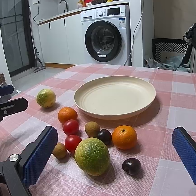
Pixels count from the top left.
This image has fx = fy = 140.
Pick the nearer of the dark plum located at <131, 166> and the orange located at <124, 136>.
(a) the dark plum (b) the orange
a
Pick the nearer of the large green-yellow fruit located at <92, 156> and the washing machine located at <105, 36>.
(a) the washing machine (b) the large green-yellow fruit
b
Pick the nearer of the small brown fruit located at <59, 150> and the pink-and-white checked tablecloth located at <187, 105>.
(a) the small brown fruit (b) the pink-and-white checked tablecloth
a
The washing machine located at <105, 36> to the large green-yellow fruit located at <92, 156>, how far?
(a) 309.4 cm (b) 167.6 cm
b
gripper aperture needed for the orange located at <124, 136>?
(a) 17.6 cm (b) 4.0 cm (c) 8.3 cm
b
